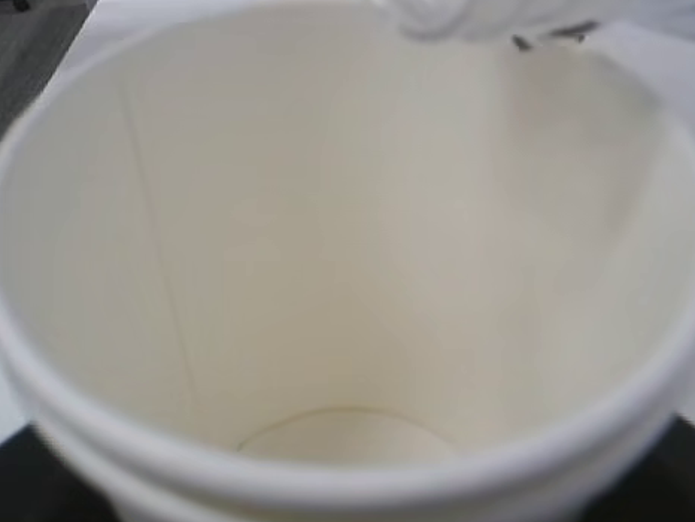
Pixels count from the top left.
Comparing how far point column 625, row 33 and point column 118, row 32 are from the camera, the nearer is point column 625, row 33.
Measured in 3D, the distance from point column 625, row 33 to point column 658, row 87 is 2 in.
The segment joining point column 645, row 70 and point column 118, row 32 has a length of 13 in.
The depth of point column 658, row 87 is 14 in.
